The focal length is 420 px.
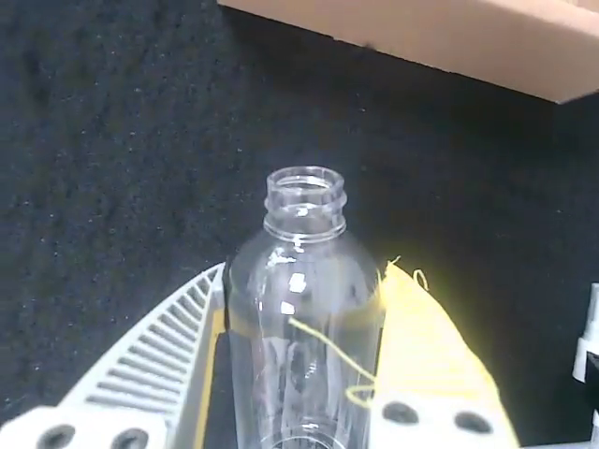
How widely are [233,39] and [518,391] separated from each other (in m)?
0.193

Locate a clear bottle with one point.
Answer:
[301, 280]

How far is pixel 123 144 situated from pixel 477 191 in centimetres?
15.3

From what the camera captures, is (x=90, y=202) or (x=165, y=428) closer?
(x=165, y=428)

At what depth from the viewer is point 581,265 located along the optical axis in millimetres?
187

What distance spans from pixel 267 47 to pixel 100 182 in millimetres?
91

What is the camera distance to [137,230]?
0.581 feet

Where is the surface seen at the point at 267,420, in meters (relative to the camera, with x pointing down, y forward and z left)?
(0.056, 0.118, 0.006)

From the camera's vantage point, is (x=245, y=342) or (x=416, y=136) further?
(x=416, y=136)

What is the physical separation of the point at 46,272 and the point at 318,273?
0.412 feet

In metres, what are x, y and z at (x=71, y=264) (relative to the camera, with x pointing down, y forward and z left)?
(0.019, 0.176, 0.089)

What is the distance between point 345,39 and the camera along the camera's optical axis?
0.184m

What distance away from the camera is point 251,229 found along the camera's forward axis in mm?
179

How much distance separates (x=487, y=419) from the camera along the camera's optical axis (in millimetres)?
74

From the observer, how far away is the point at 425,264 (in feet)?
0.600

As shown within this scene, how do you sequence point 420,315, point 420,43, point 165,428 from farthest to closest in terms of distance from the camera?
point 420,43 → point 420,315 → point 165,428

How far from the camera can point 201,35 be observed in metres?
0.182

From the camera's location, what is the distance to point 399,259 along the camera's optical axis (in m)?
0.182
